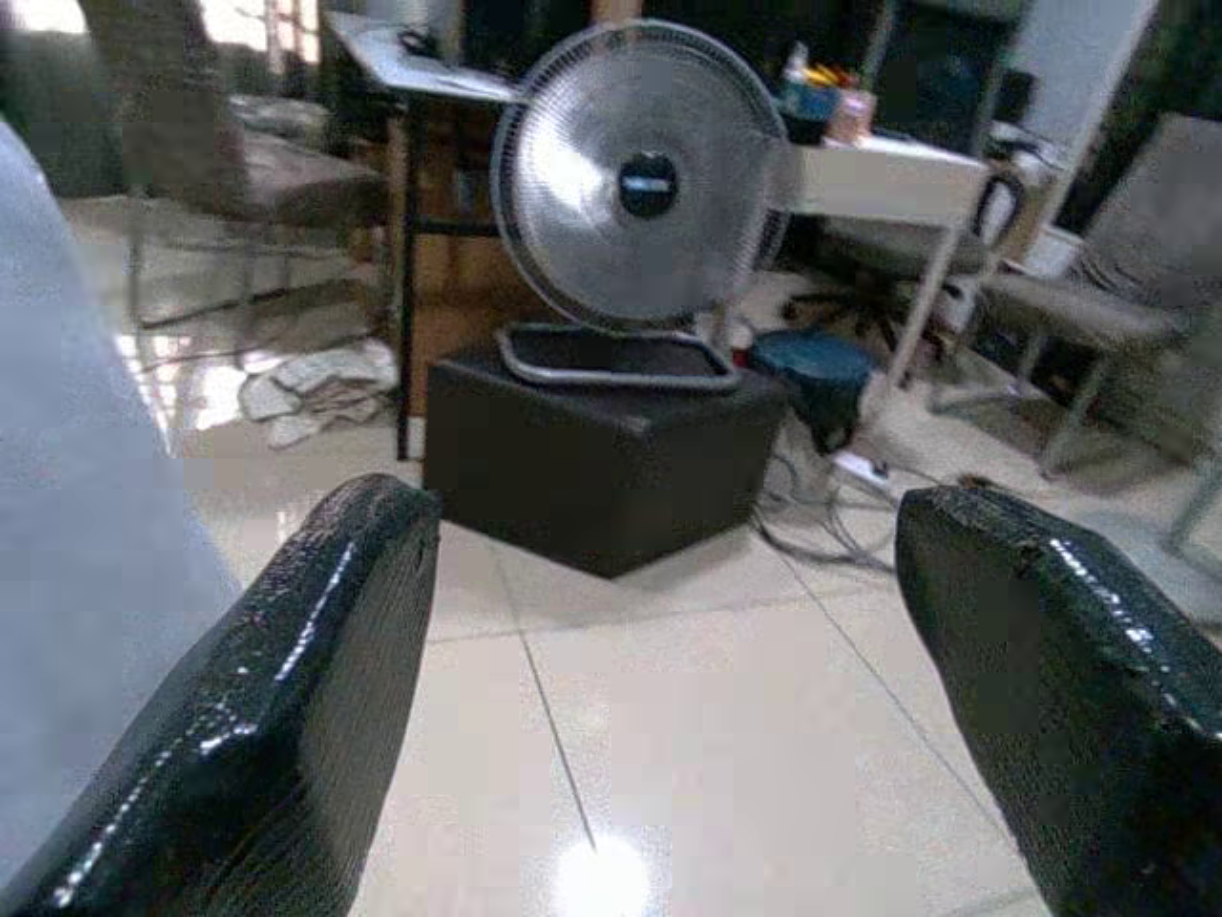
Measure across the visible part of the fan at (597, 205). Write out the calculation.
True size ≈ 39.9 cm
Endpoints: (495, 205), (768, 205)
Size in the image = 768 − 495 = 273 px
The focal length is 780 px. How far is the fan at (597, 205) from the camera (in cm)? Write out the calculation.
Distance from the camera = focal length × true size / size in the image = 780 × 39.9 / 273 = 114.0 cm
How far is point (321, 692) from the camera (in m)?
0.062
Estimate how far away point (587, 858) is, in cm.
87.5
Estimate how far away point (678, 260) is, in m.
1.150
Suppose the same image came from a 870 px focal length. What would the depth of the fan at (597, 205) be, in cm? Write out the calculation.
Distance from the camera = focal length × true size / size in the image = 870 × 39.9 / 273 = 127.2 cm
